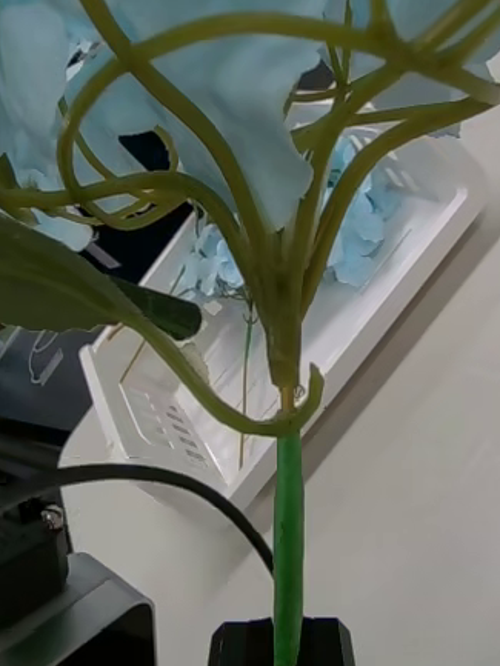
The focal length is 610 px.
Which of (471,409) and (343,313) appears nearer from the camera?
(471,409)

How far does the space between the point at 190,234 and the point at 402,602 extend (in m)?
0.42

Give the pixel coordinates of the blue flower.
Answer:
(202, 29)

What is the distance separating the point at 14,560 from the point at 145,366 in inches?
22.46

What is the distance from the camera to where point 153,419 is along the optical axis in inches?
23.58

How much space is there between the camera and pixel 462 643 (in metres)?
0.33

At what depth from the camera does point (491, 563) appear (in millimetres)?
345

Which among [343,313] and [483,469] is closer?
[483,469]

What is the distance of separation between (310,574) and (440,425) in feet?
0.47

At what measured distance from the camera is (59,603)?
0.436ft

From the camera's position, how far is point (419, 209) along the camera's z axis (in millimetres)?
545

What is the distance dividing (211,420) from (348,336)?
0.670 ft

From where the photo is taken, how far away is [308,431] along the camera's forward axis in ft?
1.71

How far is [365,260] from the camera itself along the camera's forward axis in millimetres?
555

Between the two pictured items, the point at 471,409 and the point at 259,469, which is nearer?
the point at 471,409

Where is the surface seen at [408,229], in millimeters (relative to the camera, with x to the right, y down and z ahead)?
(144, -93, 544)

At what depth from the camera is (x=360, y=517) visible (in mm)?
432

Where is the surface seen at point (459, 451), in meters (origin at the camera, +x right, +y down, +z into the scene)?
(0.141, 0.080, 0.401)
